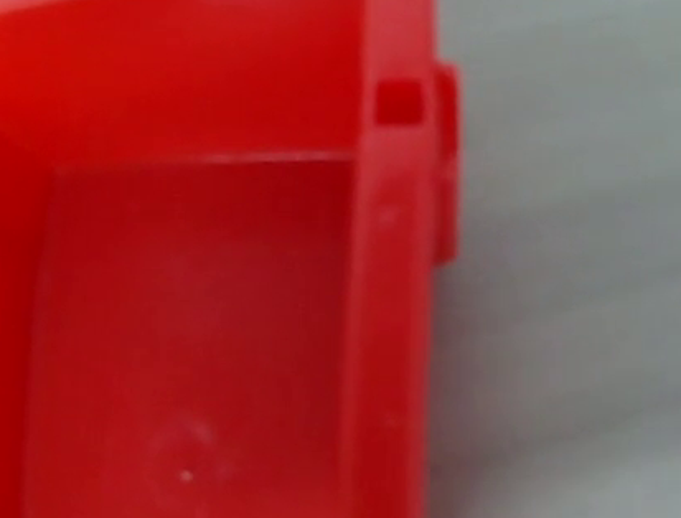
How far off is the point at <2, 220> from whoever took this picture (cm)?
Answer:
That's 16cm.
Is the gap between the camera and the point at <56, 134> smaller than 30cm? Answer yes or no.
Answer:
Yes.
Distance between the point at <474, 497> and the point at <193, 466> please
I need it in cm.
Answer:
Roughly 7cm.
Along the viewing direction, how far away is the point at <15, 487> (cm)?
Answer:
Depth: 16cm.
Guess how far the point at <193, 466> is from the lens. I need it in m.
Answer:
0.15m from the camera.
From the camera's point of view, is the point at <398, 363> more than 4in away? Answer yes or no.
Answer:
No.
